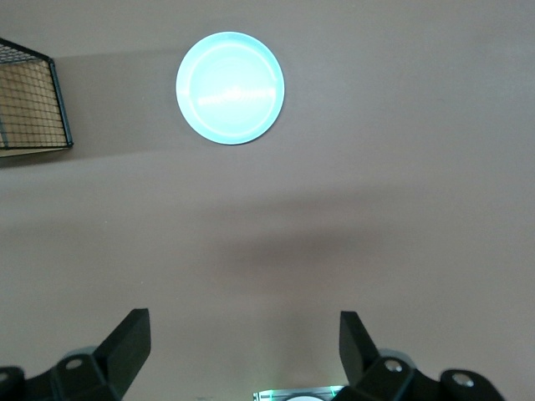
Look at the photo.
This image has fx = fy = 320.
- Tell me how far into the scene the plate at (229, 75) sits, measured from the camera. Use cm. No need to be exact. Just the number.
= 56
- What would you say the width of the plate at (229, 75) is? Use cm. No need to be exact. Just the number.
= 19
